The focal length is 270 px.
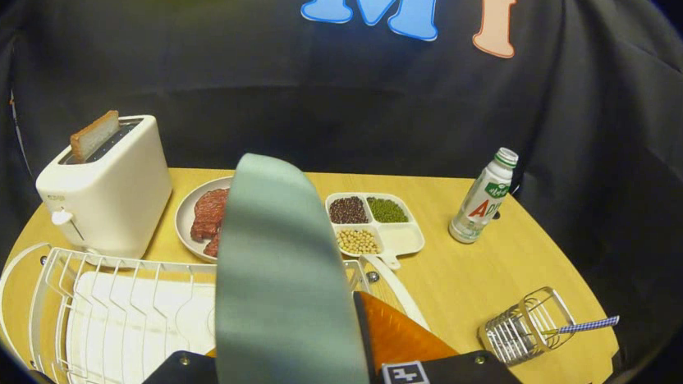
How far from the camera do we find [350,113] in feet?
2.049

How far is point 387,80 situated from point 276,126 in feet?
0.972

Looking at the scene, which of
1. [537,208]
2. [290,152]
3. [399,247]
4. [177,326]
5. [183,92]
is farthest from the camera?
[537,208]

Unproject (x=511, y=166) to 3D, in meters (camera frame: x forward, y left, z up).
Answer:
(0.355, -0.264, 0.045)

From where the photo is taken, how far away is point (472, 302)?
1.077 ft

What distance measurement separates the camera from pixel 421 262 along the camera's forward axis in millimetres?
395

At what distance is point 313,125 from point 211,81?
0.268 meters

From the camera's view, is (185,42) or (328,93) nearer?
(185,42)

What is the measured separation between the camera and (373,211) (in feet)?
1.500

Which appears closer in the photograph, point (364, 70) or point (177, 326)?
point (177, 326)

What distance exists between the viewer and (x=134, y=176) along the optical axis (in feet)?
0.892

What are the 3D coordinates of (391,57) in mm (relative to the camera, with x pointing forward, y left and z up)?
(557, -119, 364)

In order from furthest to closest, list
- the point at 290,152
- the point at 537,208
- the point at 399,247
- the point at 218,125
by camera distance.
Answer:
1. the point at 537,208
2. the point at 290,152
3. the point at 218,125
4. the point at 399,247

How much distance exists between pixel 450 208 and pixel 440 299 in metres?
0.259

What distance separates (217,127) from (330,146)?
280mm

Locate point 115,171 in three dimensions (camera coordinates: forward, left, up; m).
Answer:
(0.225, 0.256, 0.027)

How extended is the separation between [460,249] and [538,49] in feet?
2.694

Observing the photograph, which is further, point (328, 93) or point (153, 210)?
point (328, 93)

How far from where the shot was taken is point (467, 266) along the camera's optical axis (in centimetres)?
39.6

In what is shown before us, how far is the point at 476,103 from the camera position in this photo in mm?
683

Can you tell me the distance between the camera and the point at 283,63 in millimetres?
507

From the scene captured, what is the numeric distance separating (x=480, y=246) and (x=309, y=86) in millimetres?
520

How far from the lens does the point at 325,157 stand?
683mm
